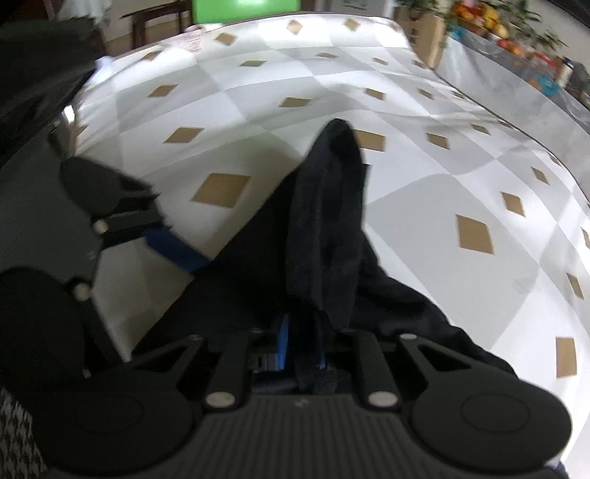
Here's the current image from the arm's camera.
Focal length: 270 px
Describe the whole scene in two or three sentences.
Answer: A black gripper reaches over a dark, crumpled piece of cloth, part of which is raised into a peak. The cloth lies on a broad pale patterned surface. Farther back are a bright green object, a dark wooden piece of furniture and a colourful cluster of items that look like fruit and greenery.
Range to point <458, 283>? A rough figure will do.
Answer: 205 mm.
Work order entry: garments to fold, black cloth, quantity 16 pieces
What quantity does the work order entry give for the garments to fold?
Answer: 16 pieces
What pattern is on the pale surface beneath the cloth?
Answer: White and grey checks with small brown diamonds
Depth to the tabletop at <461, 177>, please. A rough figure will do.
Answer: 341 mm.
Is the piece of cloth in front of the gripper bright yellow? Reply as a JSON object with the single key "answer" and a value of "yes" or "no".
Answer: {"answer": "no"}
